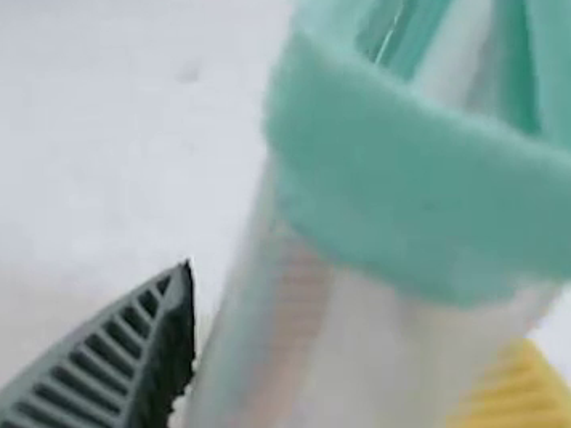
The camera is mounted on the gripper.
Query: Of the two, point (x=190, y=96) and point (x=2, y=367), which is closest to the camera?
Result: point (x=2, y=367)
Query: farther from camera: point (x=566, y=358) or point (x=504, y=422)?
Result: point (x=566, y=358)
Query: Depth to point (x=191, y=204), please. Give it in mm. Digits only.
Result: 307
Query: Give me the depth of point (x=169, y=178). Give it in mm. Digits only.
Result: 315
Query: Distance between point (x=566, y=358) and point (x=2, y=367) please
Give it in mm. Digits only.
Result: 211
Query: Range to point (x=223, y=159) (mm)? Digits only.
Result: 327
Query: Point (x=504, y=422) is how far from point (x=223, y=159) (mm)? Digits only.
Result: 234
